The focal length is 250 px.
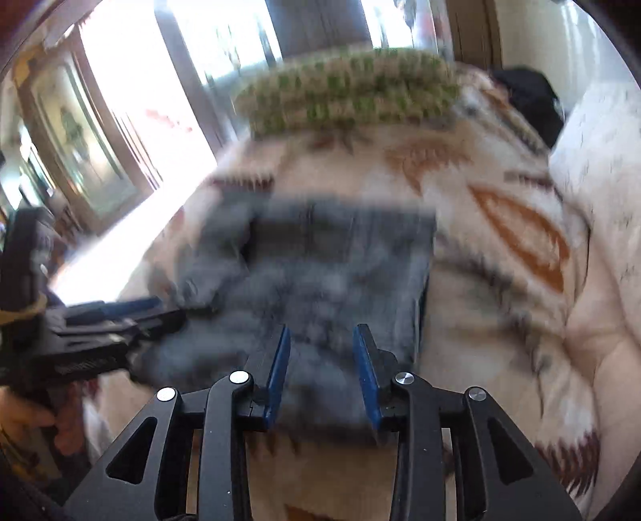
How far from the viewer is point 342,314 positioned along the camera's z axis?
161 mm

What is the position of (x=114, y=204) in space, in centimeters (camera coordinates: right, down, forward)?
(-176.2, -54.6, 153.8)

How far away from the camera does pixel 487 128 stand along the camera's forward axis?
1.078 feet

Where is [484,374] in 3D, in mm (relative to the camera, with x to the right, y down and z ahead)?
(123, 78, 139)

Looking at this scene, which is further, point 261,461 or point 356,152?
point 356,152

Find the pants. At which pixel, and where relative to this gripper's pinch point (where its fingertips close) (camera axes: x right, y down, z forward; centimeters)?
[321, 261], offset (0.1, -4.2, 5.9)

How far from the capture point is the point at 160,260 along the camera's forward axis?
307 mm

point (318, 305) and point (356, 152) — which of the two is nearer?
point (318, 305)

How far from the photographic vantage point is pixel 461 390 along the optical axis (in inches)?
5.43

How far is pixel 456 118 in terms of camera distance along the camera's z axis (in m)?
0.388

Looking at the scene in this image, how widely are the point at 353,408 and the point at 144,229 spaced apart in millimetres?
1773

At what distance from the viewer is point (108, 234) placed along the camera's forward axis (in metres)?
1.569

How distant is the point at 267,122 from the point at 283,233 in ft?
1.236

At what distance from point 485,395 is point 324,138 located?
45.8 cm

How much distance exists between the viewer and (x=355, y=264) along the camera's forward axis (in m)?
0.181

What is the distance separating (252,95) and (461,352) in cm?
51.4

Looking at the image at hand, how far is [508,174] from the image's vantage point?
10.46 inches

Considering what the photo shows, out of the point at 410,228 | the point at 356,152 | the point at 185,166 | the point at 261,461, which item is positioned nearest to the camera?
the point at 261,461
